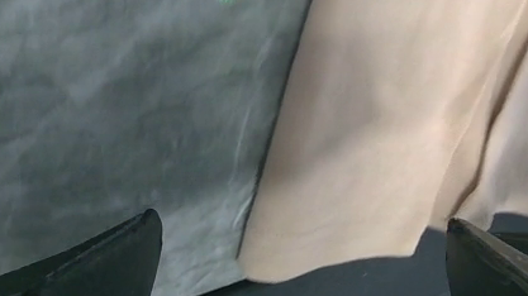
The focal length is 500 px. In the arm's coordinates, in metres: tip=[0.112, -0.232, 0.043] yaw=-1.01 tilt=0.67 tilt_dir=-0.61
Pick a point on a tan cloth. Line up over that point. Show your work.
Tan cloth: at (472, 49)
Spot straight below the gripper: (243, 167)
Error right in the picture: about 0.109 m
Error up in the picture: about 0.019 m
Picture right, in the arm's axes = (cos(yaw), sin(yaw)) = (cos(-1.01), sin(-1.01)) = (0.532, -0.847)
Picture up, in the arm's axes = (-sin(yaw), cos(yaw)) = (0.847, 0.532)
Move = error right * picture right + error up * picture up = 0.109 * (0.532, -0.847) + 0.019 * (0.847, 0.532) = (0.074, -0.082) m
New position = tip + move = (0.112, -0.232) + (0.074, -0.082) = (0.186, -0.314) m
Distance to move = sqrt(0.074^2 + (-0.082)^2) = 0.110 m
Lined up to begin with (within 0.02 m)? 0.110 >= 0.02, so no
